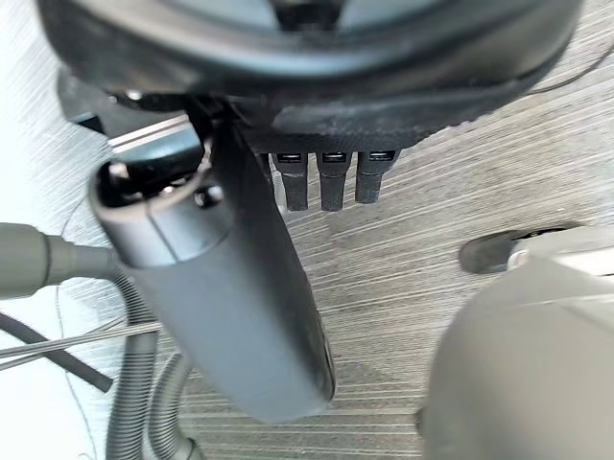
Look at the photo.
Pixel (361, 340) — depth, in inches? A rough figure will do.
Depth: 26in.
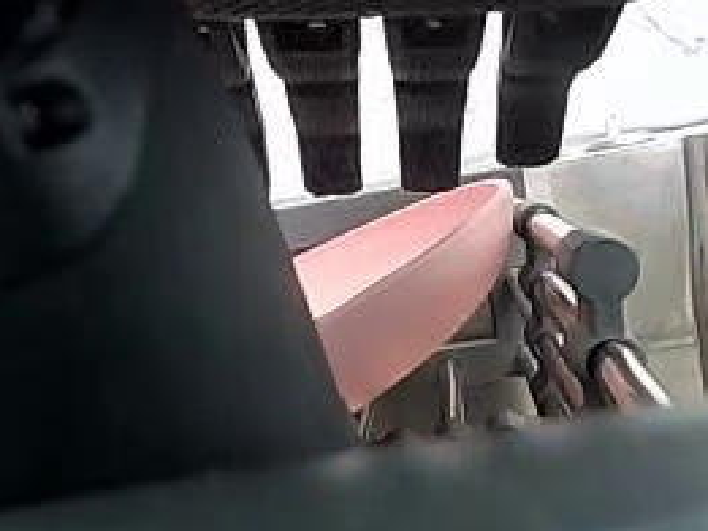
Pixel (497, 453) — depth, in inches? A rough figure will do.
Depth: 2in.
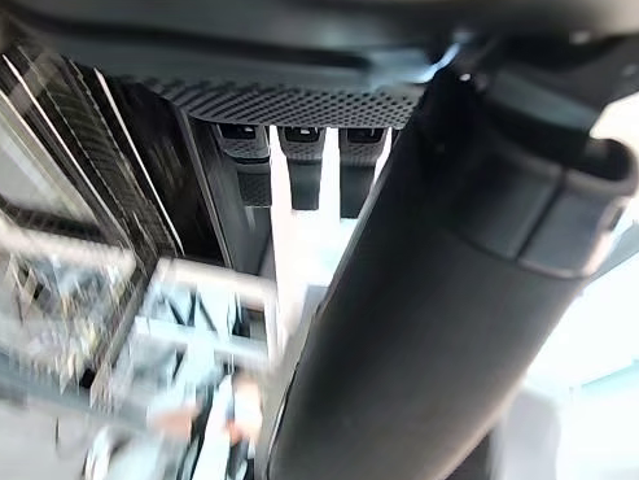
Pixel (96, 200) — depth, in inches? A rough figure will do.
Depth: 28in.
